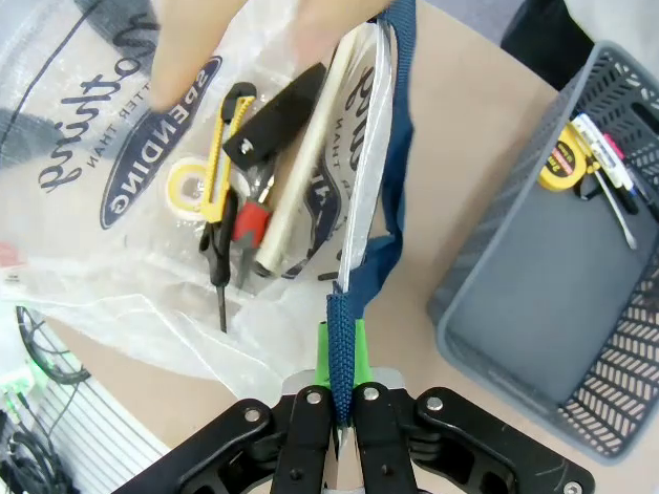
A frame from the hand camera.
> depth of the spot at pixel 436,426
A: 89 millimeters
B: 190 millimeters
C: 130 millimeters
D: 61 millimeters
A
> depth of the spot at pixel 500,361
A: 355 millimeters
B: 182 millimeters
A
> depth of the spot at pixel 109,373
A: 809 millimeters
B: 391 millimeters
B
> depth of the spot at pixel 485,131
A: 616 millimeters
B: 191 millimeters
C: 343 millimeters
C
> depth of the spot at pixel 269,377
A: 355 millimeters
B: 616 millimeters
A
